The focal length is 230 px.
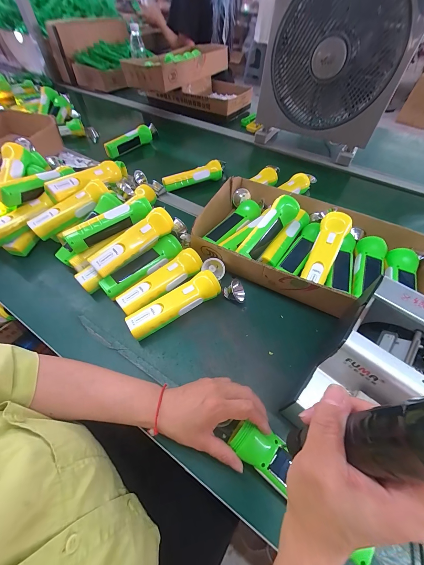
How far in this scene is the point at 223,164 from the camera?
688mm

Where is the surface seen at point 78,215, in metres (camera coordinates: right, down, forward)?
(-0.275, -0.138, 0.484)

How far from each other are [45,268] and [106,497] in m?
0.416

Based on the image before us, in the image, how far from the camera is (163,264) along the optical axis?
0.443m

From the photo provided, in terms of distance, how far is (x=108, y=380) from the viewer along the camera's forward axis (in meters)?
0.284

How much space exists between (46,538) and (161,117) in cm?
122.3

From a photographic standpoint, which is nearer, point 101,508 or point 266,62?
point 101,508

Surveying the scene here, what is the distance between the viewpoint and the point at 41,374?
0.891 feet

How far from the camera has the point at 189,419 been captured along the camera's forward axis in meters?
0.259

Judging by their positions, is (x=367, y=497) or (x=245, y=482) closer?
(x=367, y=497)

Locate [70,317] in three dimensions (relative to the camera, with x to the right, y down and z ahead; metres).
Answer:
(-0.249, 0.062, 0.412)

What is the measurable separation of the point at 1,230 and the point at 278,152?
0.816m

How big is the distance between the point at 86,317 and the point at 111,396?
192mm

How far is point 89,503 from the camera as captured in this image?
0.666 ft

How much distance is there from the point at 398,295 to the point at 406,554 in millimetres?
273

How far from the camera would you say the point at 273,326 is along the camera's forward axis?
15.88 inches

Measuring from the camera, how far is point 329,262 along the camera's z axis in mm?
410

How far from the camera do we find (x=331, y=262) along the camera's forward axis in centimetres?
41.0

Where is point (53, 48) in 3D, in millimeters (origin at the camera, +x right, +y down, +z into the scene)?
(-707, -1047, 1044)

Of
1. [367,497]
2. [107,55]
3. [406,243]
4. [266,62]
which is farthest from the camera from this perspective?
[107,55]

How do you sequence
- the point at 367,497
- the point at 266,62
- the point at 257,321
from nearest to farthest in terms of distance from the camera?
the point at 367,497, the point at 257,321, the point at 266,62

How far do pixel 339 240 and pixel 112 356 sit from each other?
0.432 metres

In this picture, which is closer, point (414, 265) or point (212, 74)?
point (414, 265)
